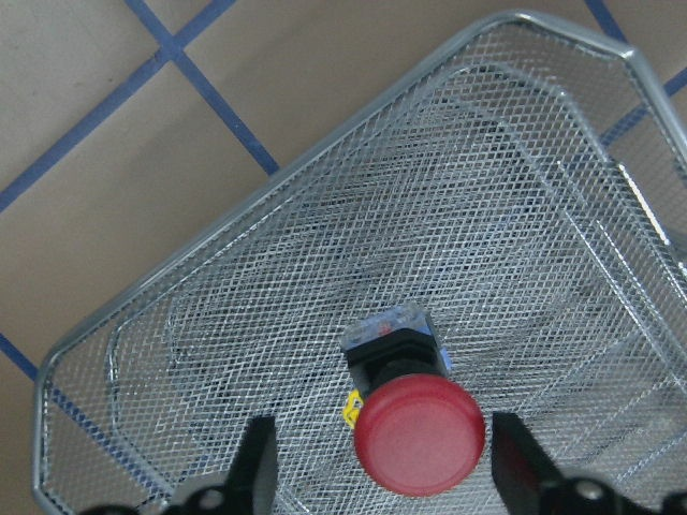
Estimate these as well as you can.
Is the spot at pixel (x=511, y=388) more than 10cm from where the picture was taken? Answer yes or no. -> Yes
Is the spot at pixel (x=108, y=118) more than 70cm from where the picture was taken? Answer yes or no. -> No
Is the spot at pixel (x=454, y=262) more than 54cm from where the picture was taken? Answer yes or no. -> No
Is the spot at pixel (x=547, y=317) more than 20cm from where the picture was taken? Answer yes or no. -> Yes
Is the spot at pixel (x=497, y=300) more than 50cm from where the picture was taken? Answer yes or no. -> No
